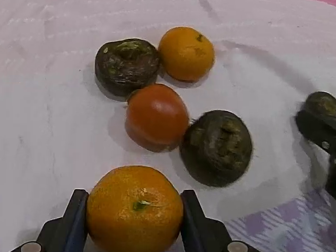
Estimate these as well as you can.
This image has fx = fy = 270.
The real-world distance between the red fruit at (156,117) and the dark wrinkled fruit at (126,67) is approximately 1.5 inches.
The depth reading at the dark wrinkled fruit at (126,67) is 6.2 inches.
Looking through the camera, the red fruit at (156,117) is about 5.5 inches away.
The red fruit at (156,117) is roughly 1.4 inches across.
